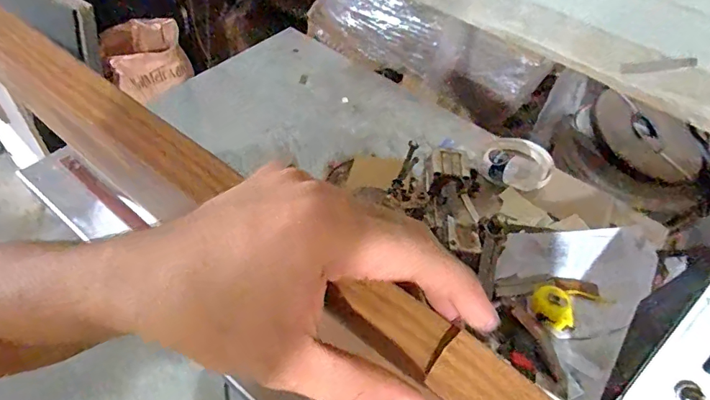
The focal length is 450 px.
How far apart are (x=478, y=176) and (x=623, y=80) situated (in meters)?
0.442

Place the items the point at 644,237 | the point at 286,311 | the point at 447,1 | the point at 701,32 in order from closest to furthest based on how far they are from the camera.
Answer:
the point at 286,311
the point at 644,237
the point at 701,32
the point at 447,1

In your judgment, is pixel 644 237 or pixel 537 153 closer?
pixel 644 237

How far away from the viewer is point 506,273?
34.76 inches

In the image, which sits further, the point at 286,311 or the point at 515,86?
the point at 515,86

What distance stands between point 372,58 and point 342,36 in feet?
0.574

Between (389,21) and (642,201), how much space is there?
47.40 inches

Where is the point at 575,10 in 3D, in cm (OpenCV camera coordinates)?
(54.9, -47.2, 113.8)

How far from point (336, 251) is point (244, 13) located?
2.326 metres

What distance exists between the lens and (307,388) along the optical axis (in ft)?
0.618

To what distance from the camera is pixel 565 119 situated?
1.864 m

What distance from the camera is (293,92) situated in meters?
1.197

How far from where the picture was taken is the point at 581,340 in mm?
826

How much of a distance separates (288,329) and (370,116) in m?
1.016

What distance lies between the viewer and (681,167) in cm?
154.6

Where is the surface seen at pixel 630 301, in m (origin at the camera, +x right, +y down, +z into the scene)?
(0.518, 0.191, 0.861)

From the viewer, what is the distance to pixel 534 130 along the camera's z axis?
1.944 metres

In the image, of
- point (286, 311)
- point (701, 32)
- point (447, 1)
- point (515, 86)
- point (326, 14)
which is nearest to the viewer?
point (286, 311)

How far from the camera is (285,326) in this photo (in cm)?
18.3

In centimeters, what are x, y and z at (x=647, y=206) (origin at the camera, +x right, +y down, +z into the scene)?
(105.6, 2.3, 165.9)

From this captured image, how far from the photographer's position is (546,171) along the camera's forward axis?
3.509 ft

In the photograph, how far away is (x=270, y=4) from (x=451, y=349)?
233.6 cm

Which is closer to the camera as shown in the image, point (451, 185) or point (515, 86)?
point (451, 185)
